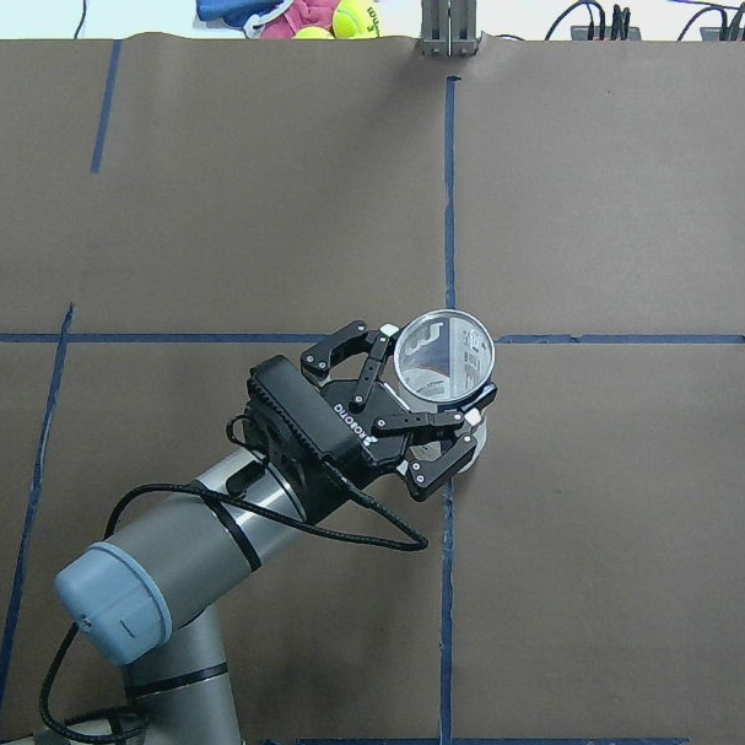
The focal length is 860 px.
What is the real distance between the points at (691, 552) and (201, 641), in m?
0.451
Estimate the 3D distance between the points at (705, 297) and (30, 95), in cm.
81.3
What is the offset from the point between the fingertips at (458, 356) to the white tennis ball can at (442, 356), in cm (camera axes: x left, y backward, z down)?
1.5, -6.5, -0.6
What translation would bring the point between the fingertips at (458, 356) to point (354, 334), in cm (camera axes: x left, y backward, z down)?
7.9, 2.1, -1.5
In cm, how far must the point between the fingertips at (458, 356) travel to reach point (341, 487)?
15.0
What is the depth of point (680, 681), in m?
0.780
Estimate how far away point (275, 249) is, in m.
0.934
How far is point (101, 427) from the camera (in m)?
0.858
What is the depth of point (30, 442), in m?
0.851
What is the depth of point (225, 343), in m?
0.896
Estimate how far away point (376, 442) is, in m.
0.622
